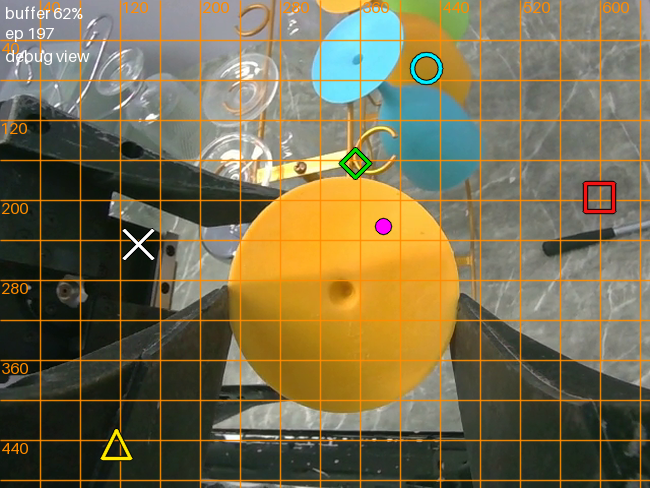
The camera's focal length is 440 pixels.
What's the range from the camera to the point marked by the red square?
The camera is 52.7 centimetres from the point marked by the red square.
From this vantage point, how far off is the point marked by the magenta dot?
Approximately 14.1 centimetres.
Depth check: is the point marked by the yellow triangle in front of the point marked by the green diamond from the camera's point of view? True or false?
True.
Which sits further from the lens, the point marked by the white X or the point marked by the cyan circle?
It's the point marked by the cyan circle.
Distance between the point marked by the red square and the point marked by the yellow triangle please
approx 59.5 centimetres
